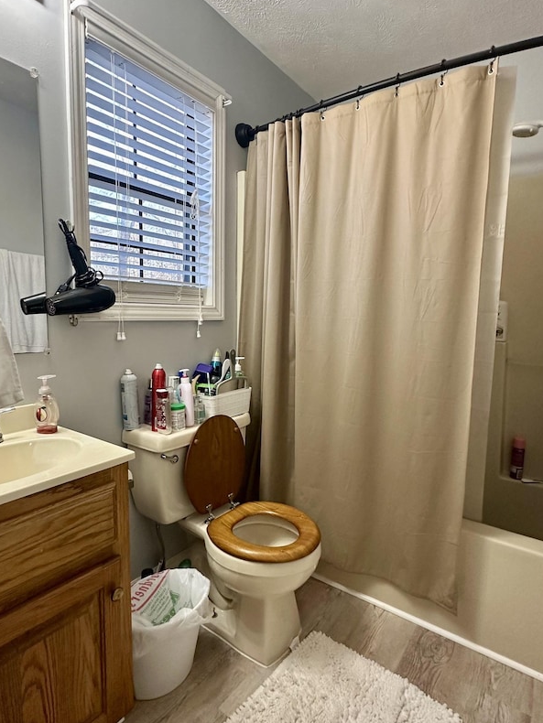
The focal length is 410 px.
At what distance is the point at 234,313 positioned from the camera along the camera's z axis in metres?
2.01

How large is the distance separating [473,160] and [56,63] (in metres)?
1.38

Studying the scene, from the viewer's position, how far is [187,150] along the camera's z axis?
174 centimetres

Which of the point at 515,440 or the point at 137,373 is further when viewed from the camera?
the point at 515,440

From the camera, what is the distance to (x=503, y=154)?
1.34m

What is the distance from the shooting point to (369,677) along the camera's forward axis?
1372mm

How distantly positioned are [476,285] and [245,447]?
4.05 ft

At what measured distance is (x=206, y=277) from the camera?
188 centimetres

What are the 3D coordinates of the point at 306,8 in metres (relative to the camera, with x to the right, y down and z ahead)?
(0.15, -1.47, 1.66)

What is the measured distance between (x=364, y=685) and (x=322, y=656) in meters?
0.16

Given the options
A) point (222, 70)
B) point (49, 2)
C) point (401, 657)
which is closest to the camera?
point (49, 2)

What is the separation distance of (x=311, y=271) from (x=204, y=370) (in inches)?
24.6

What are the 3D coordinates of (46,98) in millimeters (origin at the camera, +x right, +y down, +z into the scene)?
(-695, -813, 1243)

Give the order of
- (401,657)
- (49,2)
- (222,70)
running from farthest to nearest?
(222,70), (401,657), (49,2)

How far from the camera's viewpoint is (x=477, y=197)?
1.35m

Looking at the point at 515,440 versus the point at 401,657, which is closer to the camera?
the point at 401,657

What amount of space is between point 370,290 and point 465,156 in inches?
21.3

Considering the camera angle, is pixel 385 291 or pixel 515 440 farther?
pixel 515 440

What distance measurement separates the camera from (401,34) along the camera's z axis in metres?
1.81

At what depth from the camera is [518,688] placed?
4.41 feet

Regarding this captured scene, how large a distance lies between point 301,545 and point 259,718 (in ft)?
1.61

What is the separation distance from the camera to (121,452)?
109 cm

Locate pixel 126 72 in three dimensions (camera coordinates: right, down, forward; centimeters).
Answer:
(-53, -106, 148)
